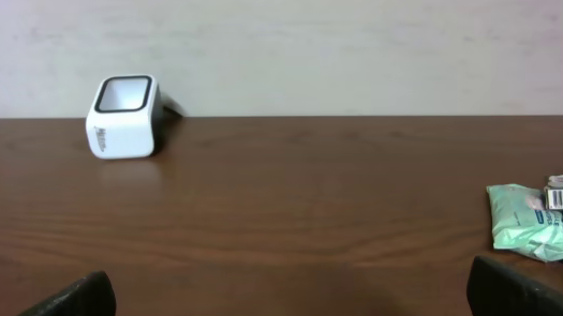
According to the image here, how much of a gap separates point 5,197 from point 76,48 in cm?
25.6

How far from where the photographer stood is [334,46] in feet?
1.740

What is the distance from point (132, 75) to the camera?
514 mm

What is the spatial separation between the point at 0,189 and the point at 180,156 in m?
0.220

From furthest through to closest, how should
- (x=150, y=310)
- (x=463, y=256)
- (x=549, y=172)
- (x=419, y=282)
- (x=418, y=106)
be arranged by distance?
(x=418, y=106), (x=549, y=172), (x=463, y=256), (x=419, y=282), (x=150, y=310)

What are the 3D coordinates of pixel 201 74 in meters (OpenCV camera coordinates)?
(-0.127, -0.132, 0.556)

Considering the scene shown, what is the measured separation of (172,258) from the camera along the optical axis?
0.328 metres

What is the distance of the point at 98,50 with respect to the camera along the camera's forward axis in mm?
545

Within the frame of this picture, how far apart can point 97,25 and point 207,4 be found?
17.4 cm

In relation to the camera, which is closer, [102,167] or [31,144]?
[102,167]

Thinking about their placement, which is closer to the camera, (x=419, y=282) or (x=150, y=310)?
(x=150, y=310)

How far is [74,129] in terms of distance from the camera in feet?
1.883

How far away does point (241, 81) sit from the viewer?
1.834ft

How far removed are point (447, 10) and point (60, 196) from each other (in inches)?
22.80

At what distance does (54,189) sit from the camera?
42.8 centimetres

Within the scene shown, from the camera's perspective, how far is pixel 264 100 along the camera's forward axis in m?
0.572

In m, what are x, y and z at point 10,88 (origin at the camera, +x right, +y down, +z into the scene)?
(-0.454, -0.117, 0.582)

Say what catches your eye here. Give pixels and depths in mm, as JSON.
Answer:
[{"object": "pale green packet", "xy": [527, 224], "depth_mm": 317}, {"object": "plain pale wall", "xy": [372, 32], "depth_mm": 524}]
